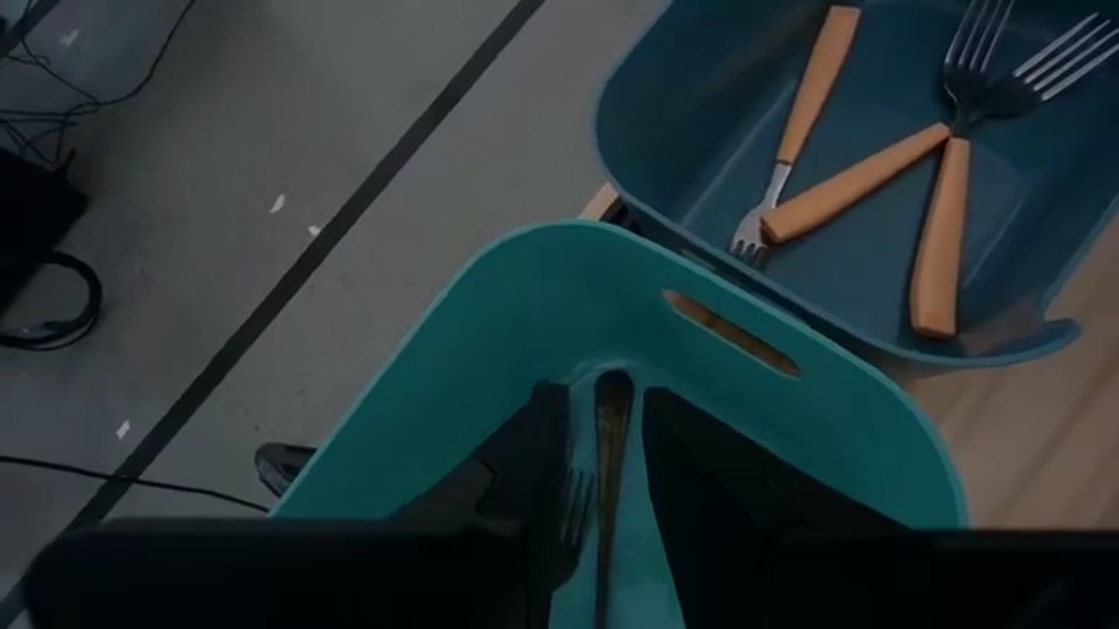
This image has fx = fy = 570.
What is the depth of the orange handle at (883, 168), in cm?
30.7
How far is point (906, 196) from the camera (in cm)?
30.1
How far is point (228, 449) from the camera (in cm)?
136.7
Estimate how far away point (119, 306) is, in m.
1.620
